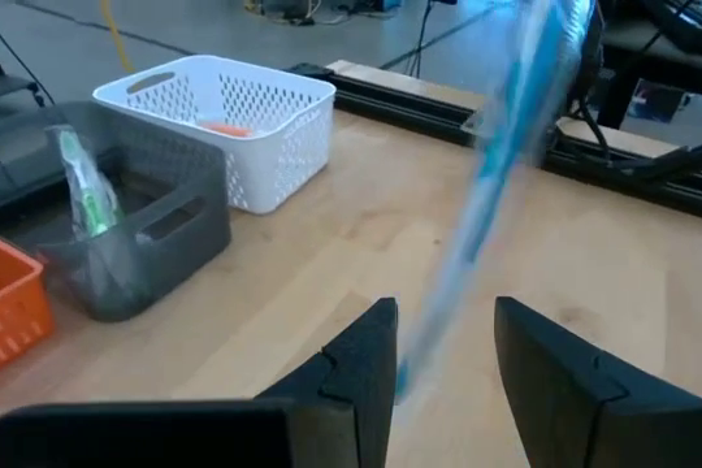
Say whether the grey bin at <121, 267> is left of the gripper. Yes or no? yes
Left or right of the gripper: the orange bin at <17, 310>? left
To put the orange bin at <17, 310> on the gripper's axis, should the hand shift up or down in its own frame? down
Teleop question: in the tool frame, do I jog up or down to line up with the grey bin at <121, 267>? down
